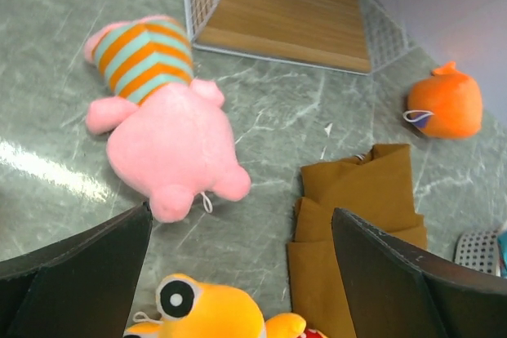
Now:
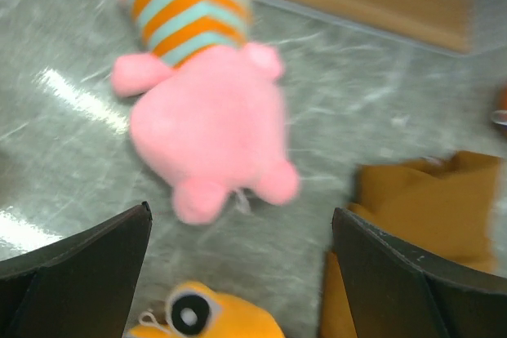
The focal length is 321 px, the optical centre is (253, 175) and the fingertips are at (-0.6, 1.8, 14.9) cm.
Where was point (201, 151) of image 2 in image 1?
[168, 163]
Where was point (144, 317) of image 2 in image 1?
[136, 316]
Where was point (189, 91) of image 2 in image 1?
[152, 119]
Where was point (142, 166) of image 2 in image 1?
[119, 188]
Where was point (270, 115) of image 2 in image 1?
[218, 130]
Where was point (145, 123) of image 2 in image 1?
[121, 148]
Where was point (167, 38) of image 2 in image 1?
[130, 83]
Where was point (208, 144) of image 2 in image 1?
[173, 157]
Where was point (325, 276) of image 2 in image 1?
[288, 264]
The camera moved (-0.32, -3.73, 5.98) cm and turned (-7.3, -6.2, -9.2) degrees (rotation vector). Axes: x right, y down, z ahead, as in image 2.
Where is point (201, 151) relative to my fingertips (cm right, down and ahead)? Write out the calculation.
Same point in image 1: (168, 163)
Lens distortion: small
Without the rotation = (168, 163) rotated by (7.3, 6.2, 9.2) degrees = (209, 112)
Parallax in y = 112 − 151 = -39 px
Pixels from centre = 112 − 175 = -63 px
Depth = (focal length × move down − pixels from centre × move ahead) / parallax = (321 × (-3.73) − (-63) × 5.98) / (-39) = (-1197.33 − (-376.74)) / (-39) = -820.59 / (-39) = 21.0 cm
Right of the camera = (x − centre x) × depth / focal length = (201 − 253) × 21.0 / 321 = -3.4 cm
Down from the camera = (y − centre y) × depth / focal length = (151 − 175) × 21.0 / 321 = -1.6 cm
Offset = (right, down, depth) − fingertips = (-3.4, -1.6, 21.0) − (-0.6, 1.8, 14.9) = (-2.8, -3.4, 6.1) cm
Between the fingers? no
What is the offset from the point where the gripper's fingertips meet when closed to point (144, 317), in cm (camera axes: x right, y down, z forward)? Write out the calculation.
Same point in image 1: (136, 316)
Lens distortion: small
Without the rotation = (136, 316) rotated by (7.3, 6.2, 9.2) degrees = (162, 250)
Parallax in y = 250 − 317 = -67 px
Pixels from centre = 250 − 175 = 75 px
Depth = (focal length × move down − pixels from centre × move ahead) / parallax = (321 × (-3.73) − 75 × 5.98) / (-67) = (-1197.33 − 448.5) / (-67) = -1645.83 / (-67) = 24.6 cm
Right of the camera = (x − centre x) × depth / focal length = (144 − 253) × 24.6 / 321 = -8.4 cm
Down from the camera = (y − centre y) × depth / focal length = (317 − 175) × 24.6 / 321 = 10.9 cm
Offset = (right, down, depth) − fingertips = (-8.4, 10.9, 24.6) − (-0.6, 1.8, 14.9) = (-7.8, 9.1, 9.7) cm
Between the fingers? no
